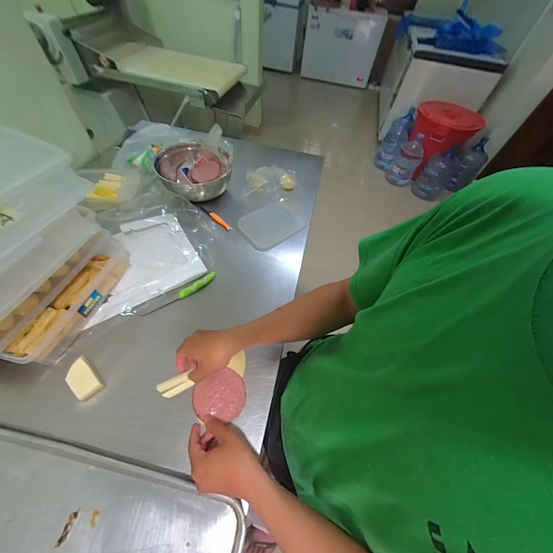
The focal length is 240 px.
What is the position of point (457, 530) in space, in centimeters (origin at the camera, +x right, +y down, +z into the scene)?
(11.0, 15.4, 14.4)

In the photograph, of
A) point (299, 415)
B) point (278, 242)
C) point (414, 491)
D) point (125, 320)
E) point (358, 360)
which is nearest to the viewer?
point (414, 491)

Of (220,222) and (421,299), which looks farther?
(220,222)

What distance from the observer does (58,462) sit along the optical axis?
0.387m

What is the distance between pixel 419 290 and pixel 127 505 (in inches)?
20.48

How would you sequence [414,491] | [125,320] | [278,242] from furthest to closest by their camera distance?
[278,242] → [125,320] → [414,491]

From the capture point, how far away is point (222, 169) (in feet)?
2.456

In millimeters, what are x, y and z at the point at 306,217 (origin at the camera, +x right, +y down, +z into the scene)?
(96, -189, 763)

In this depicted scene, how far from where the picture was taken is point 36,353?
0.448 metres

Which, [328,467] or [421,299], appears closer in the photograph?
[421,299]

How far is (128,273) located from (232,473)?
502 mm

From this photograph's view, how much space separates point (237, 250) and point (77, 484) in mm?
530

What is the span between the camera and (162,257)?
2.029 ft

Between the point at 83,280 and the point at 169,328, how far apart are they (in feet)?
0.725

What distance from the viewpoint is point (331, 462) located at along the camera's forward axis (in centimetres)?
29.2

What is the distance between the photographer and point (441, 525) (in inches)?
6.03

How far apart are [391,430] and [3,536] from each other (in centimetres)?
56.2

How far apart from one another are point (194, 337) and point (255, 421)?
195mm

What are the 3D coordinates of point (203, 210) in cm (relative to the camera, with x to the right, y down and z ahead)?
(-22.4, -20.3, 73.1)

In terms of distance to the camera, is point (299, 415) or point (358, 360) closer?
point (358, 360)

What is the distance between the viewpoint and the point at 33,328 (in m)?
0.473

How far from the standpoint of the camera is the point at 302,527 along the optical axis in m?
0.294

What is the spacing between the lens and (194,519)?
36.5 cm
